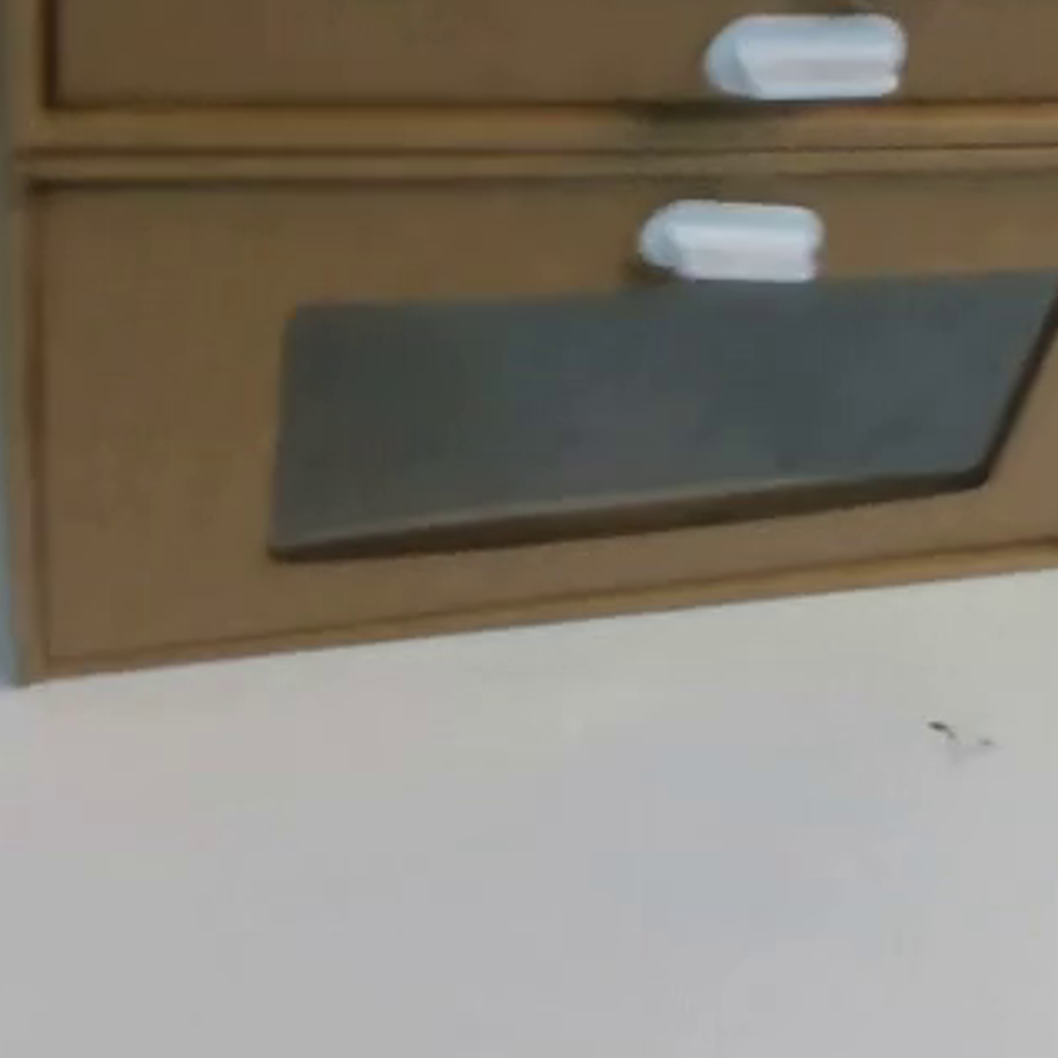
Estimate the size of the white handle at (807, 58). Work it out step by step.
Actual size ≈ 3.3 cm
Edge pixels: (706, 61), (902, 56)
Size in the image = √((902 - 706)² + (61 - 56)²) = 196 px
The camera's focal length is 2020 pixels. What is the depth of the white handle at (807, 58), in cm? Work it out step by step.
Distance from the camera = focal length × actual size / size in the image = 2020 × 3.3 / 196 = 34.0 cm
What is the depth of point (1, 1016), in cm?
35.2
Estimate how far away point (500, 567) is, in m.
0.411
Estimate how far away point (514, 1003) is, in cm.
36.9
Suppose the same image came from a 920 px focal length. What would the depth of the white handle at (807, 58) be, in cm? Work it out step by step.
Distance from the camera = focal length × actual size / size in the image = 920 × 3.3 / 196 = 15.5 cm
